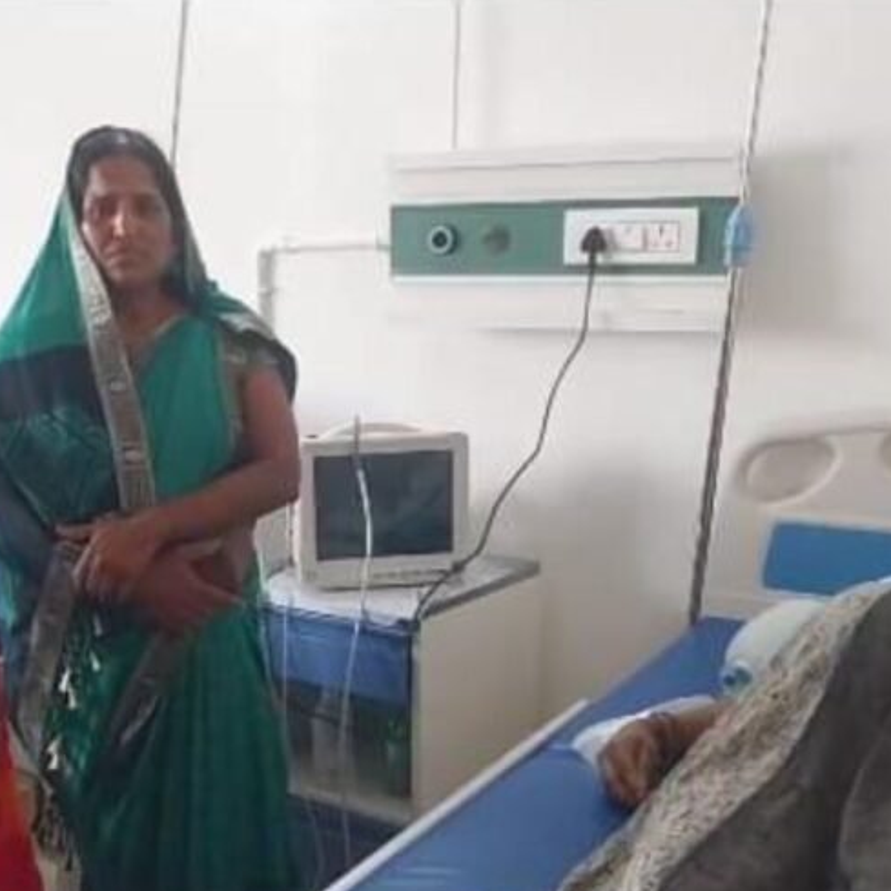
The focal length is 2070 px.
lens-to-white power cable distance	3.63m
direct distance the metal pole at (729, 334)–the green sari at (108, 671)	1.24m
Euclidean distance the white power cable at (356, 638) to the white pillow at (804, 609)	0.81m
